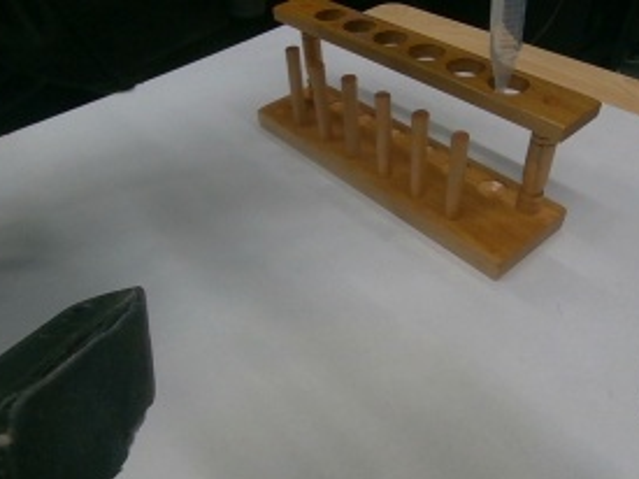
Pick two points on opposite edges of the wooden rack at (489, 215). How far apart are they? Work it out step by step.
Physical size ≈ 10.2 cm
Edges: (385, 205), (445, 46)
Apparent size = √((445 - 385)² + (205 - 46)²) = 170 px
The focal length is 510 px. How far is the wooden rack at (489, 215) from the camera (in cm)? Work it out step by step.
Distance = focal length · physical size / apparent size = 510 · 10.2 / 170 = 30.6 cm
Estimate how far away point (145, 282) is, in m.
0.31
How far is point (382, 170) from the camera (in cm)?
33.6
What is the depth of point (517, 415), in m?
0.24
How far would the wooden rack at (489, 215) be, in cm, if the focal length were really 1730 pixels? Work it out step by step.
Distance = focal length · physical size / apparent size = 1730 · 10.2 / 170 = 103.8 cm
